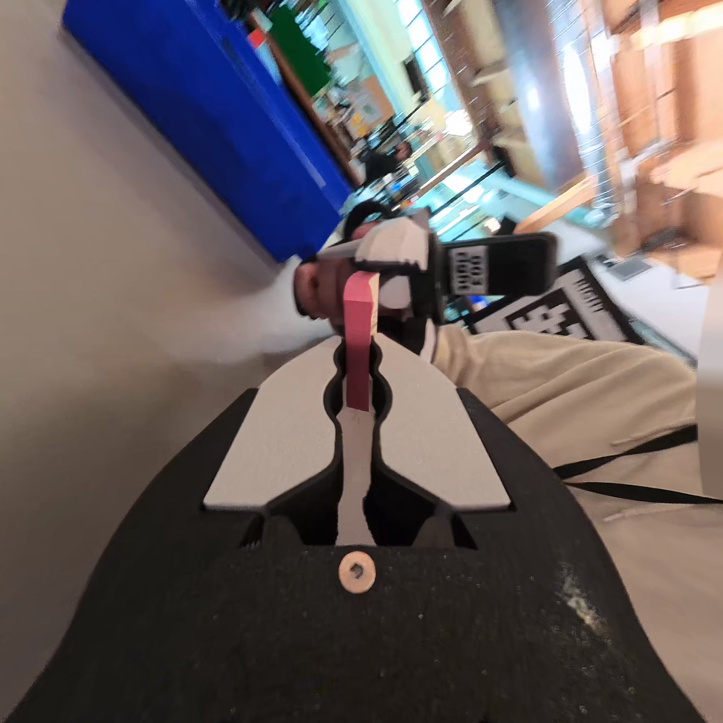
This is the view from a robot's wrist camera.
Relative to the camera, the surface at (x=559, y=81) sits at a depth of 322.4 cm.
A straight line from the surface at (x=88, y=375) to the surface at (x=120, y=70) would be 31.8 cm long.
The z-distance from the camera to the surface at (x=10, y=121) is 18.2 cm.
